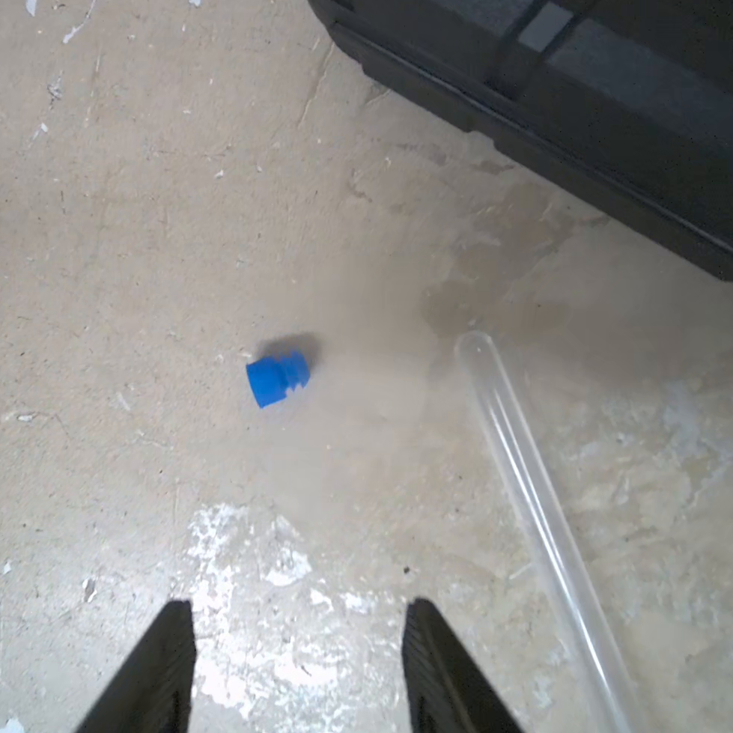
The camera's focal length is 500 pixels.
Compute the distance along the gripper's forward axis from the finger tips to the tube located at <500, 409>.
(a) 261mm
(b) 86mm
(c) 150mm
(b)
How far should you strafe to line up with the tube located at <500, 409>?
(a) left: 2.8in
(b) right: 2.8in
(b)
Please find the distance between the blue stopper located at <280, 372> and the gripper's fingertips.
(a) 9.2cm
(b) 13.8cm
(a)
